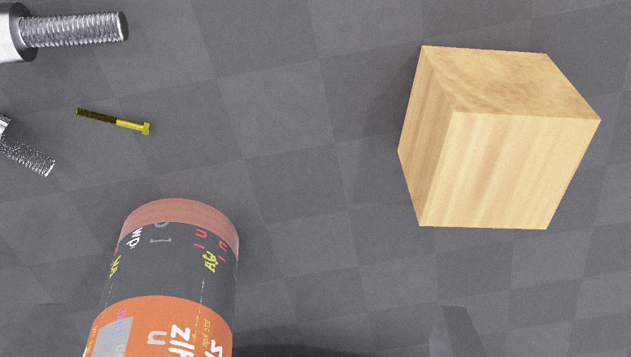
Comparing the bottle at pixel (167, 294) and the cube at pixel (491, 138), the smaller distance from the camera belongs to the cube.
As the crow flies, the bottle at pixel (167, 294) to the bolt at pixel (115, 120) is 6.9 cm.
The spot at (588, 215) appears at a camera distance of 26.3 cm.
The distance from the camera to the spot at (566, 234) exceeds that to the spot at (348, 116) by 5.2 cm.
